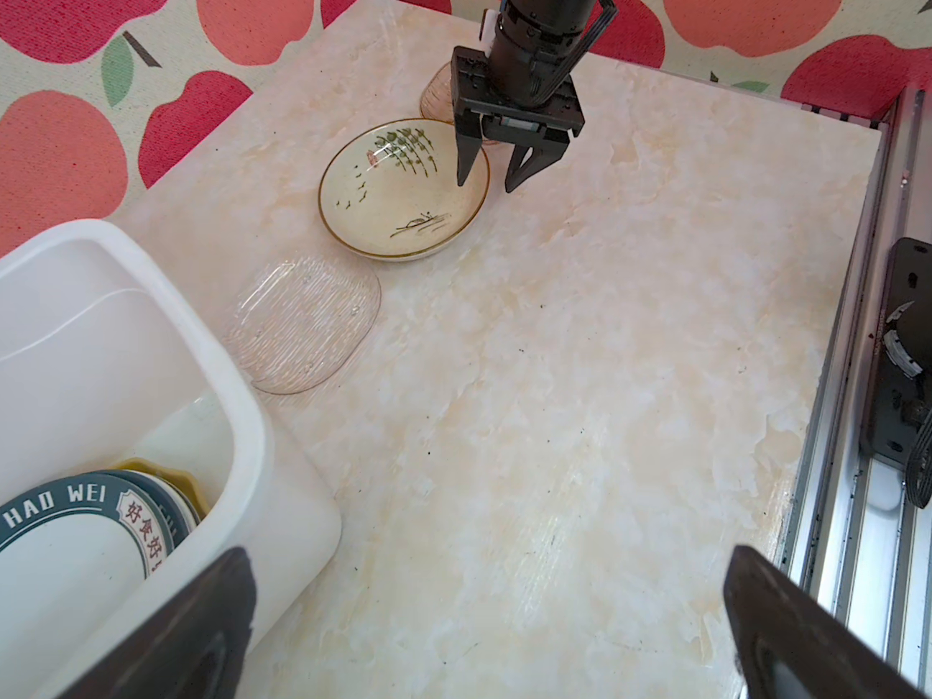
left or right the plastic bin at x=33, y=333: Left.
